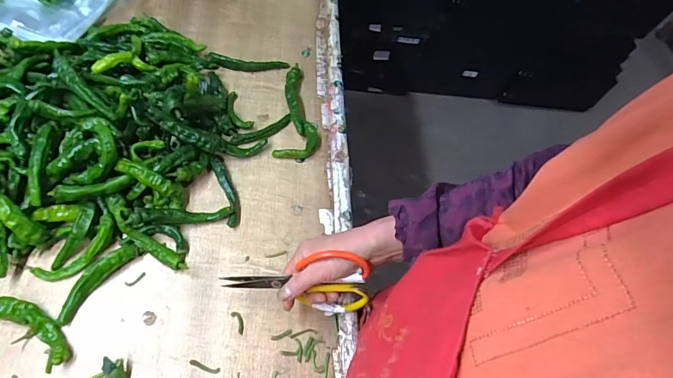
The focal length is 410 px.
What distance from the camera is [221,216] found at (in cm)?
57.5

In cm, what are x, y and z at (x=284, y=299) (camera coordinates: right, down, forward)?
(-6.1, 12.5, 46.8)

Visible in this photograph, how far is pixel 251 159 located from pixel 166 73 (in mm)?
191

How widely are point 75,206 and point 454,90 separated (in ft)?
5.523

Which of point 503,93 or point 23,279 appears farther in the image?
point 503,93

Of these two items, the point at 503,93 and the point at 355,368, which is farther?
the point at 503,93

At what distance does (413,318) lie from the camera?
341 millimetres

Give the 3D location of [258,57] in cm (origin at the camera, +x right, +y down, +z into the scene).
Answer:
(-14.7, -24.4, 73.5)

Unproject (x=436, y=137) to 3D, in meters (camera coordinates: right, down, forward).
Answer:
(0.435, -0.233, 1.873)

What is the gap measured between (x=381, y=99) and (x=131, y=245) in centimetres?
146.4

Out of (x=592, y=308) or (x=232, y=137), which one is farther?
(x=232, y=137)

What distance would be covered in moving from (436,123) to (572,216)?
5.550 ft

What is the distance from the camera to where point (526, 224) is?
305mm

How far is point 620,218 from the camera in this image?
0.784 ft

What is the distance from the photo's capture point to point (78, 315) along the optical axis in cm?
49.5

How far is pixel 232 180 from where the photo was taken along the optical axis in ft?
2.052

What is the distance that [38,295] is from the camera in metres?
0.498

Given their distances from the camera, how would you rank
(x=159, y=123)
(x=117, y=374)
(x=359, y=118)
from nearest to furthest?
(x=117, y=374) < (x=159, y=123) < (x=359, y=118)

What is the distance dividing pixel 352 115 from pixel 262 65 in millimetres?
1081

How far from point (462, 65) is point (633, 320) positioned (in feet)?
5.664

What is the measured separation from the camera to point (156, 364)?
48.8 centimetres

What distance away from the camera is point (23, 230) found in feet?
1.590

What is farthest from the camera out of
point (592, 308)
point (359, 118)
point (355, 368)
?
point (359, 118)
